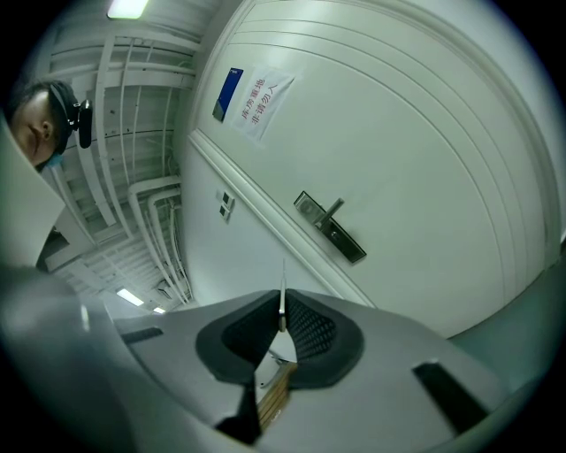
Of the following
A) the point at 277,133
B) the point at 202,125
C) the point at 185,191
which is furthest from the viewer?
the point at 185,191

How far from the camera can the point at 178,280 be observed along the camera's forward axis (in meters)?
2.493

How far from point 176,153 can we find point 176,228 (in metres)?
1.132

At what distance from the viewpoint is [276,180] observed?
1.777 ft

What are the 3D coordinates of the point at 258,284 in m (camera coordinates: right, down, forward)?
(-0.182, 0.439, 0.925)

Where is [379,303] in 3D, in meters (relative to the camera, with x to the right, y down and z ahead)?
(0.426, 0.352, 0.466)

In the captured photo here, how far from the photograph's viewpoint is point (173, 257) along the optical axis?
195.8cm

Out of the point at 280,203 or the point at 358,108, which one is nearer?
the point at 358,108

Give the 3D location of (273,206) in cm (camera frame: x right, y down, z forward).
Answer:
(-4.4, -8.1, 59.7)

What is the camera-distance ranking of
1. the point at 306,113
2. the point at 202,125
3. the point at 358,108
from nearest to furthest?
the point at 358,108
the point at 306,113
the point at 202,125

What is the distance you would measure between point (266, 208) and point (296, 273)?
1.196 feet

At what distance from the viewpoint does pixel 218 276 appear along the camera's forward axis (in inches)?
53.00

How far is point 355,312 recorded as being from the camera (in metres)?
0.064

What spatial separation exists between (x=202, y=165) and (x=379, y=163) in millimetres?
1015

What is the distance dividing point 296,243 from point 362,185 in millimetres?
350

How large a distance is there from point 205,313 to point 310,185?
47.6 centimetres

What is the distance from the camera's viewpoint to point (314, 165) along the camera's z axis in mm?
439

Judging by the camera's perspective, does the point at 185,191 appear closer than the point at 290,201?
No

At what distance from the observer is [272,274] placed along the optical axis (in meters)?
0.784

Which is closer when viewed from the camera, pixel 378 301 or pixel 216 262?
pixel 378 301

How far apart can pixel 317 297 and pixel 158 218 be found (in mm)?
1953

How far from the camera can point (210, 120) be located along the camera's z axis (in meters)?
0.621

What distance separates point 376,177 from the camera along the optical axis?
0.347 meters
